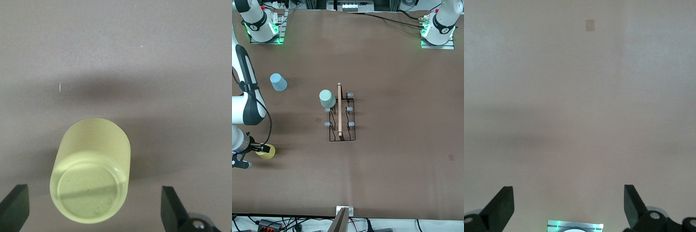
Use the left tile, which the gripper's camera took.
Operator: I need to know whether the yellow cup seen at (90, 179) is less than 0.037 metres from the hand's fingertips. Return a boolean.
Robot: True
